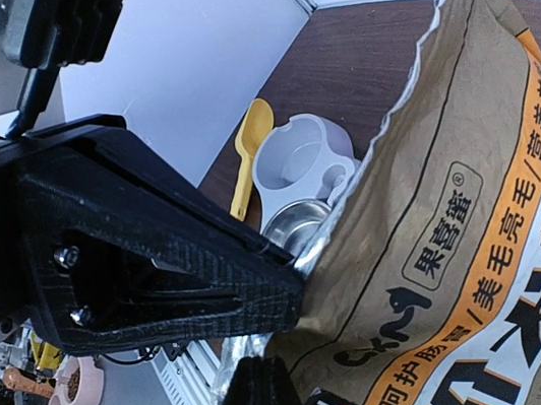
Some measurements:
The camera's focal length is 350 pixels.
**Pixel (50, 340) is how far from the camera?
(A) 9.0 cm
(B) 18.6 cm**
(A)

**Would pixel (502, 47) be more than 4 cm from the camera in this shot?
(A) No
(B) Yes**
(B)

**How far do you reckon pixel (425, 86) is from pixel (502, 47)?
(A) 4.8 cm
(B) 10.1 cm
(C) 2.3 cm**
(A)

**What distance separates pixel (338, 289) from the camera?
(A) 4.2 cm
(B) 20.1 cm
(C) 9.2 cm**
(C)

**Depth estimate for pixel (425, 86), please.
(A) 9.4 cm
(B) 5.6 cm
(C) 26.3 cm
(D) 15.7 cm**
(A)

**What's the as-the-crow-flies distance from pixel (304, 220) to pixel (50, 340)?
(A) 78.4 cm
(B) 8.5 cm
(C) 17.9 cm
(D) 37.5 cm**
(D)

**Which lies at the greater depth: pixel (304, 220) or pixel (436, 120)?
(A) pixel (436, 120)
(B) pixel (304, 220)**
(B)

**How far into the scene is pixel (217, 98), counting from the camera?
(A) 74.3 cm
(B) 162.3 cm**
(A)

